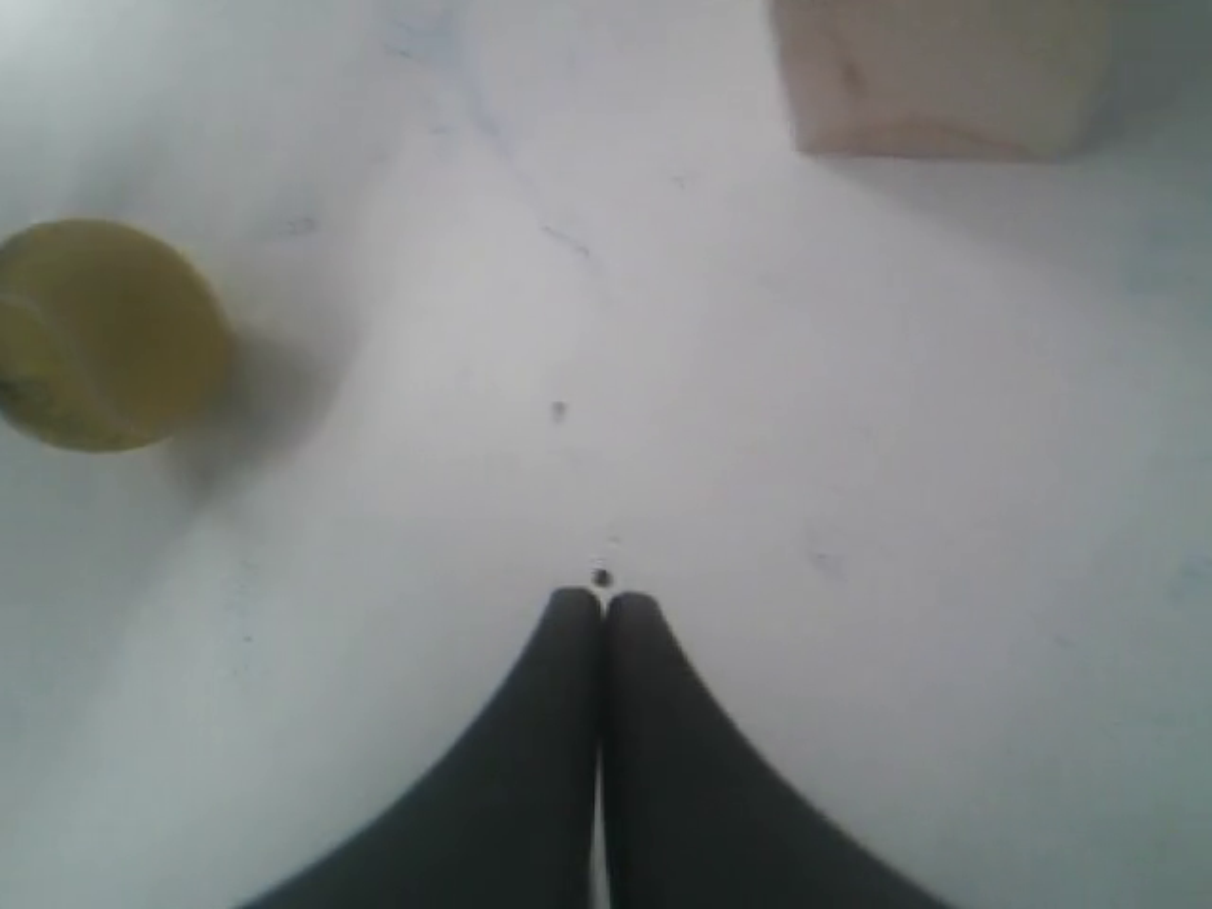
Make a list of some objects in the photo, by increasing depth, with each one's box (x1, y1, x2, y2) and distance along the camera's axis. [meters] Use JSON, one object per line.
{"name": "beige block", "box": [769, 0, 1114, 159], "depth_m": 0.194}
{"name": "yellow tennis ball", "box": [0, 220, 235, 451], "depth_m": 0.228}

